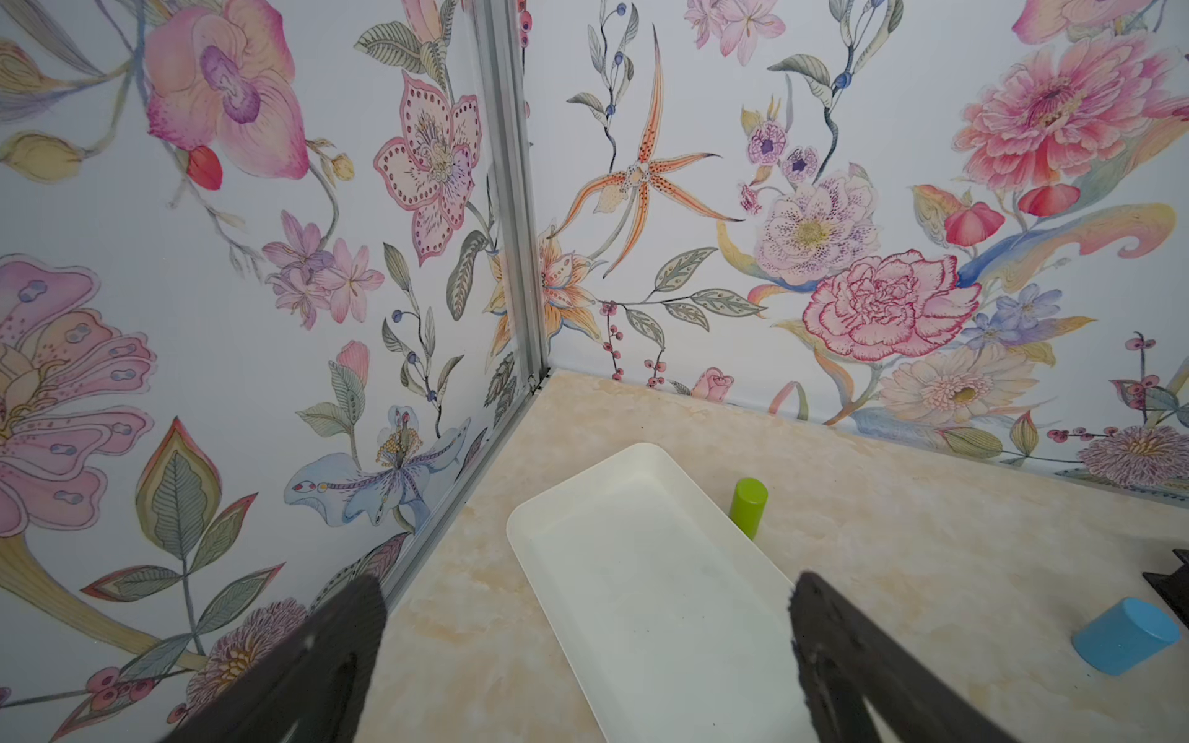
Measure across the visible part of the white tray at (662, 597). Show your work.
Actual size ≈ 18.9 cm
Edges: (571, 667), (775, 567)
Size in pixels = √((775 − 571)² + (667 − 567)²) = 227 px
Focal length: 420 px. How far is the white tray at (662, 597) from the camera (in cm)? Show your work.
Distance = focal length × actual size / size in pixels = 420 × 18.9 / 227 = 35.0 cm
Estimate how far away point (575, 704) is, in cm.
31.9
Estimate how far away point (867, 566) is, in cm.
39.9
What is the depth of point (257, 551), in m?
0.314
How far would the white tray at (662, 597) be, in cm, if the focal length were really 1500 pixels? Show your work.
Distance = focal length × actual size / size in pixels = 1500 × 18.9 / 227 = 124.9 cm
